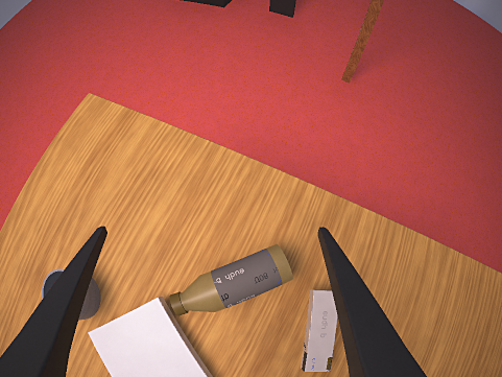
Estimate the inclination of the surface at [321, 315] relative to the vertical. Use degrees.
about 90 deg
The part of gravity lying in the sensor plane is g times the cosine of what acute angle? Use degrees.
about 70 deg
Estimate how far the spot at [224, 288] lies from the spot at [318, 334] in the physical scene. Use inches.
about 6 inches
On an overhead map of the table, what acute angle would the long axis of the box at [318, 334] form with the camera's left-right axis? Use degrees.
about 84 deg
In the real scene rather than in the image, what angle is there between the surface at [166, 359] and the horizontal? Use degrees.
about 0 deg
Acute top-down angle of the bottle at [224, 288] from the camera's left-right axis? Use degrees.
about 24 deg
